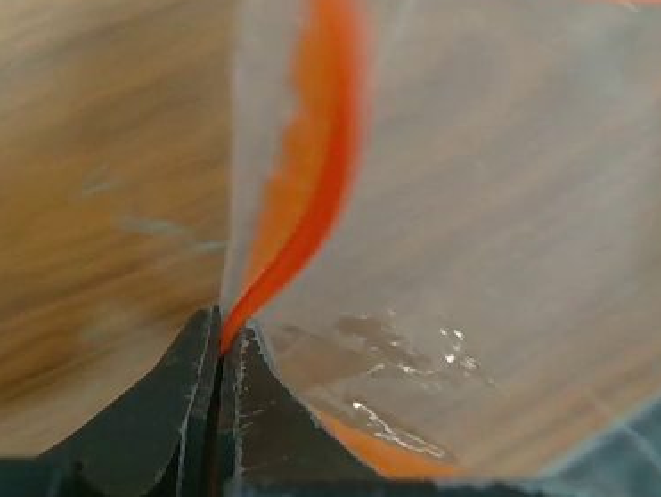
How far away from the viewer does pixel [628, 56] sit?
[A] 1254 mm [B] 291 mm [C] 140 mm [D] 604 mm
[B] 291 mm
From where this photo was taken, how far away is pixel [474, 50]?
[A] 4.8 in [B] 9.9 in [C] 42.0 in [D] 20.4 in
[B] 9.9 in
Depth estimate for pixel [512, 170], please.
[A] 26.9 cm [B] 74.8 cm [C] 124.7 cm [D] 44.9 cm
[A] 26.9 cm
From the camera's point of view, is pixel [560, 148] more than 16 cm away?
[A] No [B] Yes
[B] Yes
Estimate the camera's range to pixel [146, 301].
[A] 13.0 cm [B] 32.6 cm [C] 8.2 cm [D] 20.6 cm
[D] 20.6 cm
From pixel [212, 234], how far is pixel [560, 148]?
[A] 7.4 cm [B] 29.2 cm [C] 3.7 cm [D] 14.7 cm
[D] 14.7 cm
